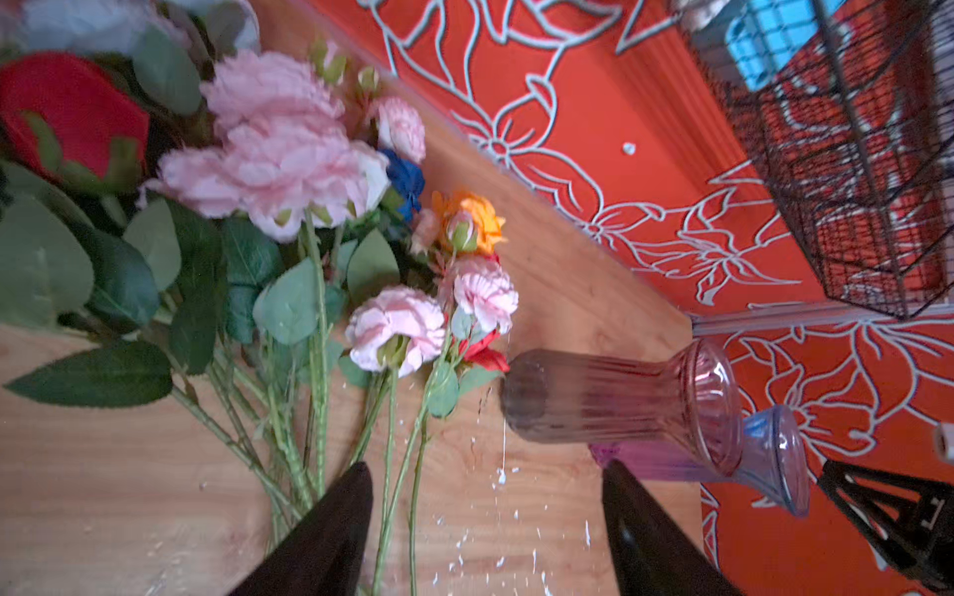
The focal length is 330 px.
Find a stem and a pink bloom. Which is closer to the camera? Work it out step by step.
Stem: at (412, 518), depth ~ 30.7 cm
Pink bloom: at (402, 311), depth ~ 25.6 cm
Depths: 25.6 < 30.7
Closer: pink bloom
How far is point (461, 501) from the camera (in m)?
0.344
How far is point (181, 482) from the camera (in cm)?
22.0
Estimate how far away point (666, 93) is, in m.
0.374
